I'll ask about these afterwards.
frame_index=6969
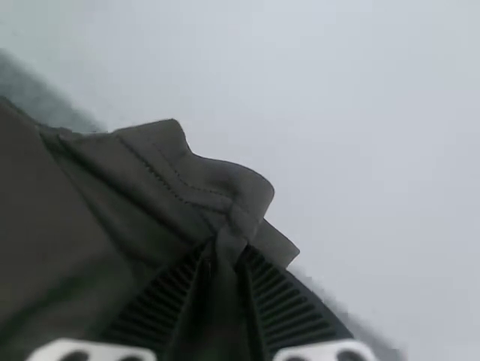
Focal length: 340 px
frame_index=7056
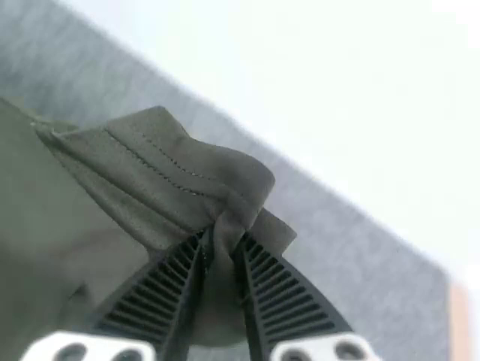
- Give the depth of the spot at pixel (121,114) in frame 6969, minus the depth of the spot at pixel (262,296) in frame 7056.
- 22.8 cm
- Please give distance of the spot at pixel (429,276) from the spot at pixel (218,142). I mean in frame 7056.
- 35.5 cm
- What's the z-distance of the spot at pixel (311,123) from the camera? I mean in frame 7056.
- 38.3 cm
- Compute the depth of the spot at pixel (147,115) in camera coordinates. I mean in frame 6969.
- 32.3 cm
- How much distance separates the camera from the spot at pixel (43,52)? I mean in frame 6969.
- 29.6 cm
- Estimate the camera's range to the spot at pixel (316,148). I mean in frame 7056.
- 41.1 cm
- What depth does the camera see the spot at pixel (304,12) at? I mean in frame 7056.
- 30.1 cm
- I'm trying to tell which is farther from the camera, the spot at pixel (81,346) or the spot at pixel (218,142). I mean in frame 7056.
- the spot at pixel (218,142)
